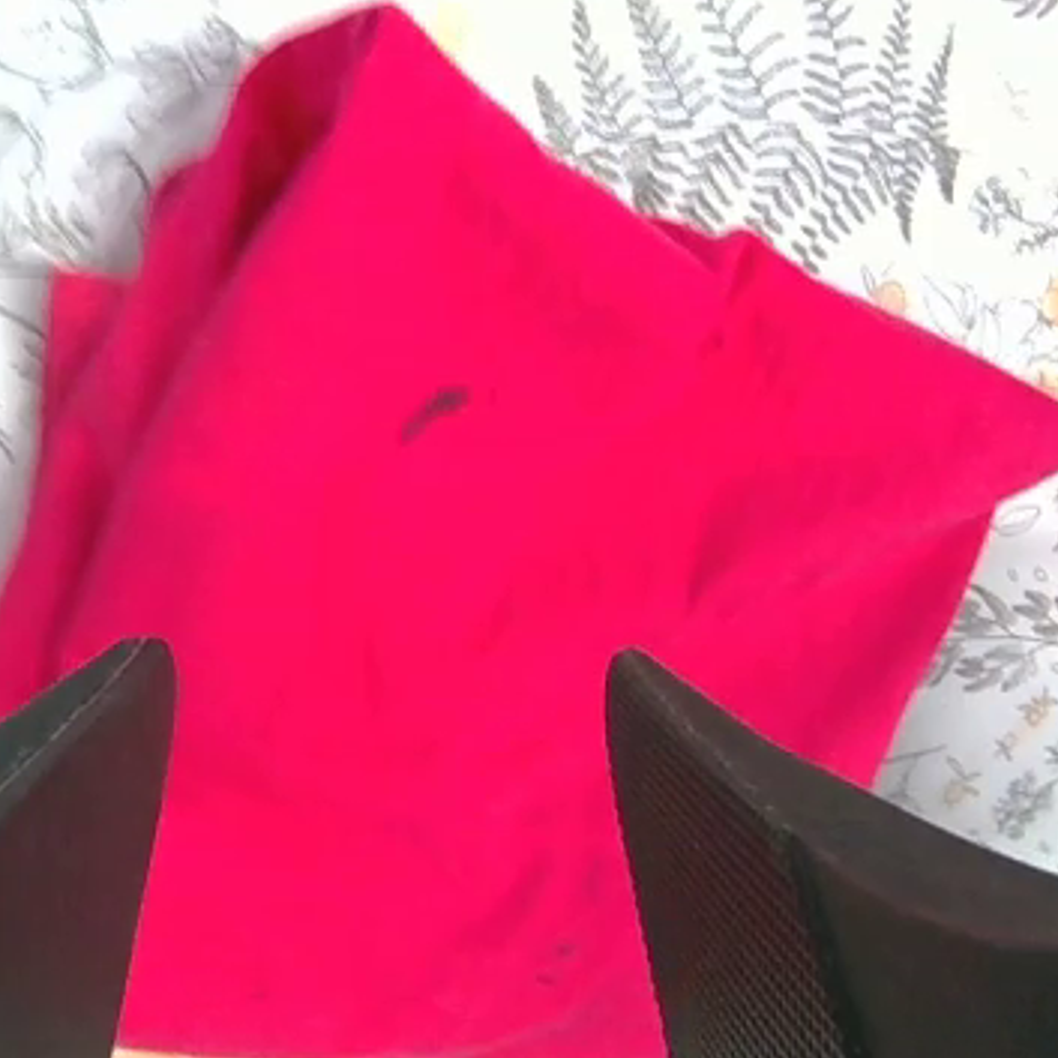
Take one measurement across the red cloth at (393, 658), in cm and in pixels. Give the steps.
Physical size ≈ 20.2 cm
Opposite edges: (164, 1047), (649, 226)
Size in pixels = √((649 - 164)² + (1047 - 226)²) = 954 px
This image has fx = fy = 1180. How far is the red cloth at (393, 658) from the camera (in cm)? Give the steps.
Depth = focal length × physical size / size in pixels = 1180 × 20.2 / 954 = 25.0 cm
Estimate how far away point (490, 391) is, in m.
0.247
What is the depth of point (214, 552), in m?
0.228
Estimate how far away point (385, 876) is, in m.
0.265
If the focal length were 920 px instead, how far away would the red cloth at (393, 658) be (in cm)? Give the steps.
Depth = focal length × physical size / size in pixels = 920 × 20.2 / 954 = 19.5 cm
